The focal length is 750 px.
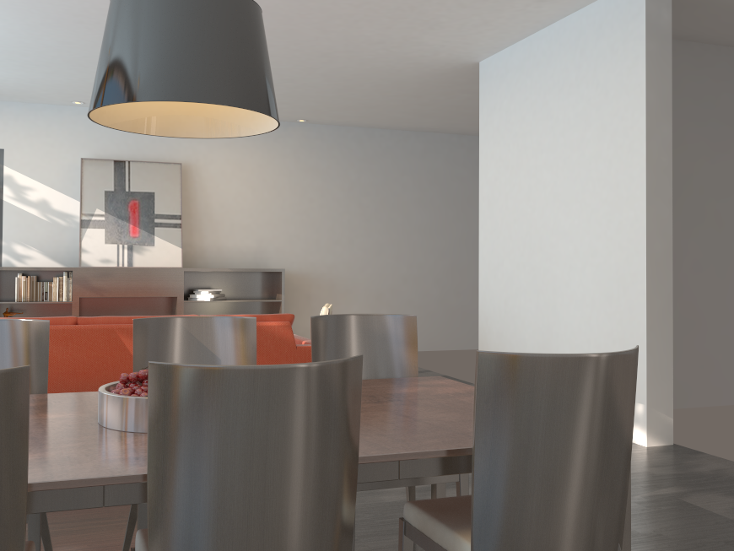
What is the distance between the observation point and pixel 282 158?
32.8 feet

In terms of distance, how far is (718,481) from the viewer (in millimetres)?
4235

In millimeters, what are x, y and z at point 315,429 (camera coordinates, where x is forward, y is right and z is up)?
(1567, -107, -321)

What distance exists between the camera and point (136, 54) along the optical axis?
1990 millimetres

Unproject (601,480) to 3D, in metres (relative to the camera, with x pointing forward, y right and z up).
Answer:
(1.84, 0.57, -0.50)

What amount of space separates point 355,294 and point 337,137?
220 centimetres

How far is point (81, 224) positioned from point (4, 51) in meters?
2.54

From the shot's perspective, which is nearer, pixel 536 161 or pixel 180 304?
pixel 536 161

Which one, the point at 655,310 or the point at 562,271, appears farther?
the point at 562,271

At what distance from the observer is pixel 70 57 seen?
695 cm

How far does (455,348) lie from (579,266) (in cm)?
538

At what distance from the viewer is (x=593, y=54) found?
5.52m

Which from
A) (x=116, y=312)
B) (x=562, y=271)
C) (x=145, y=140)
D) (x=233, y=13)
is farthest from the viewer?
(x=145, y=140)

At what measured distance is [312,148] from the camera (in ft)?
33.3

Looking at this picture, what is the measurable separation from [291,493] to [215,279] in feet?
26.9

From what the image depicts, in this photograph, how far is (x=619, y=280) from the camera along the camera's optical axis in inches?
207

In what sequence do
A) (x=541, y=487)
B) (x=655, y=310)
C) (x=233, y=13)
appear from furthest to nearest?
(x=655, y=310) > (x=233, y=13) > (x=541, y=487)

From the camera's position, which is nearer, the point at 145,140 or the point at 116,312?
the point at 116,312

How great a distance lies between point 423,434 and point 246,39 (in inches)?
47.7

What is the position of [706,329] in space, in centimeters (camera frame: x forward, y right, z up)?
(655, 293, -46)

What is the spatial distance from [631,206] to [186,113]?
141 inches

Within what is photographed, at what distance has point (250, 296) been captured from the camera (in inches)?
382

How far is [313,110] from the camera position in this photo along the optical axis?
9312mm
